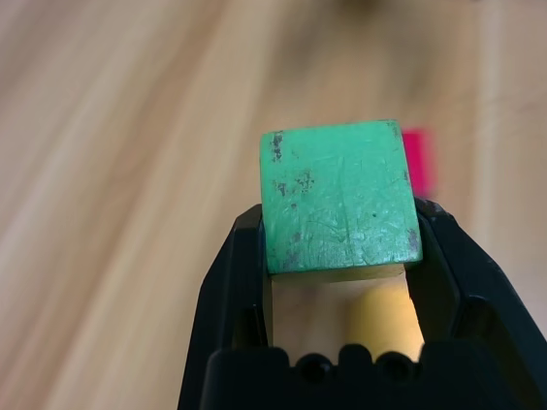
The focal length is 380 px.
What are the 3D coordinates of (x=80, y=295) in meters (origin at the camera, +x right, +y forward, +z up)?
(-0.120, 0.243, -0.056)

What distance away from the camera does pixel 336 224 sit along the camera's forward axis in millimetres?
110

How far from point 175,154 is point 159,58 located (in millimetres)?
103

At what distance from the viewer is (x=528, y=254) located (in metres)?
0.203

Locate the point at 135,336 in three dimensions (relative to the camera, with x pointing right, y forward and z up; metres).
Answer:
(-0.080, 0.225, -0.077)

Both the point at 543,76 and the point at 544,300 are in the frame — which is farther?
the point at 543,76

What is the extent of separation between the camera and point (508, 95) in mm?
247

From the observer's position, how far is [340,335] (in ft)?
0.670

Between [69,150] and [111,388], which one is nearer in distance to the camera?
[111,388]

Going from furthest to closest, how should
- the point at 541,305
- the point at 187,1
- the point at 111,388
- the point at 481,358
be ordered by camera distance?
the point at 187,1 → the point at 111,388 → the point at 541,305 → the point at 481,358

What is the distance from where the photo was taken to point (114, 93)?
1.040 feet

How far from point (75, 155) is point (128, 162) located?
47 millimetres

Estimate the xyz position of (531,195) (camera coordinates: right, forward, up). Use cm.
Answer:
(15.0, 21.6, 0.6)

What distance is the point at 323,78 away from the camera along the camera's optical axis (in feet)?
0.930

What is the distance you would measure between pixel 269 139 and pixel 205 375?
73 mm

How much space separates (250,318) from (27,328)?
8.58 inches

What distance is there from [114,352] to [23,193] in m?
0.147

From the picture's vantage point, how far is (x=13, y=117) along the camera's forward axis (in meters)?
0.325

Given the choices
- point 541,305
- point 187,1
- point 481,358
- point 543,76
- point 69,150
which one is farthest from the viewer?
point 187,1

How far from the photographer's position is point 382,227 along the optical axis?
10.7 cm

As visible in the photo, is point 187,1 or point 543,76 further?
point 187,1

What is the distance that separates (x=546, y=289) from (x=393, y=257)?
0.469 ft

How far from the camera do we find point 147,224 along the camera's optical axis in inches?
10.11
